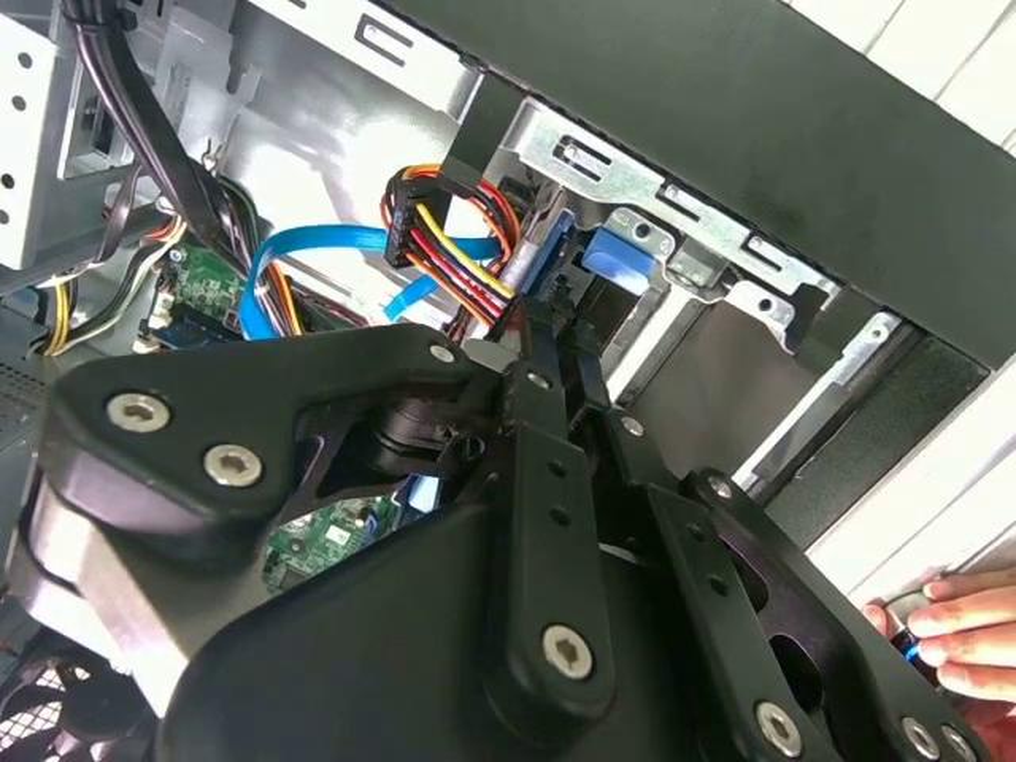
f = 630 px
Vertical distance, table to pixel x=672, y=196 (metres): 0.174
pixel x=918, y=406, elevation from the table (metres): 0.180
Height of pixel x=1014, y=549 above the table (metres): 0.000
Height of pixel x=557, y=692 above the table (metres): 0.273
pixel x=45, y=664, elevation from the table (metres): 0.082
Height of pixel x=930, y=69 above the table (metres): 0.000
